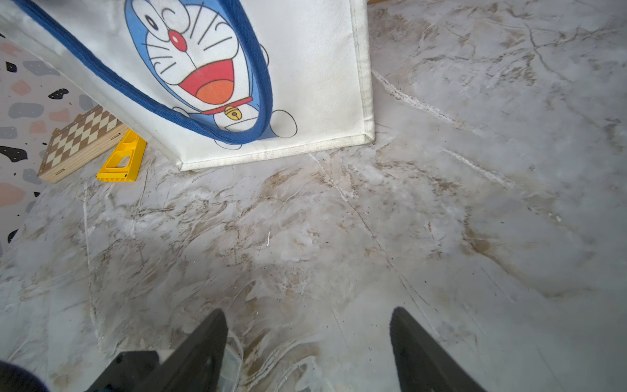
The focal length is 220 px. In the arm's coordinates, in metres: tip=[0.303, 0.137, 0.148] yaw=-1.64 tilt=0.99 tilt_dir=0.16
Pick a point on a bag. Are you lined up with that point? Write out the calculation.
Bag: pixel (315, 68)
Spot straight below the gripper: (355, 320)
Gap right in the picture ≈ -0.003 m
Gap up in the picture ≈ 0.193 m
Picture right, in the arm's axes = (cos(yaw), sin(yaw)) = (cos(-1.64), sin(-1.64)) = (-0.069, -0.998)
Picture up, in the arm's axes = (-sin(yaw), cos(yaw)) = (0.998, -0.069)
Move = gap right · picture right + gap up · picture up = -0.003 · (-0.069, -0.998) + 0.193 · (0.998, -0.069) = (0.193, -0.010) m
Target = tip + move = (0.303, 0.137) + (0.193, -0.010) = (0.496, 0.127) m
Distance to move = √(0.193² + (-0.010)²) = 0.193 m
Lined up (within 0.02 m)? 0.193 ≥ 0.02, so no
